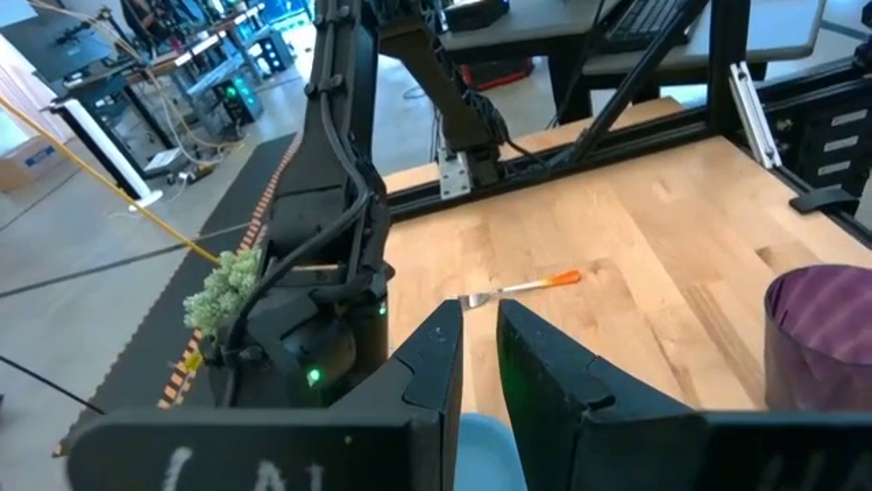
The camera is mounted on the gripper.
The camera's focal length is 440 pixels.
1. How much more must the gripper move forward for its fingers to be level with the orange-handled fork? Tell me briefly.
397 millimetres or so.
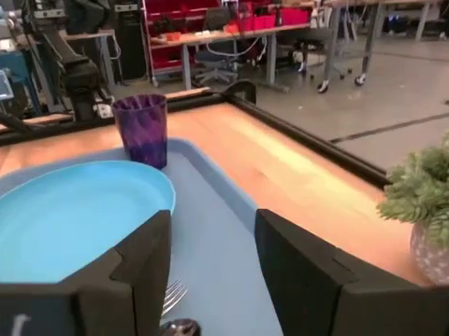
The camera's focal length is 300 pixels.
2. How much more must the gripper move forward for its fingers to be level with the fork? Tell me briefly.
133 millimetres or so.
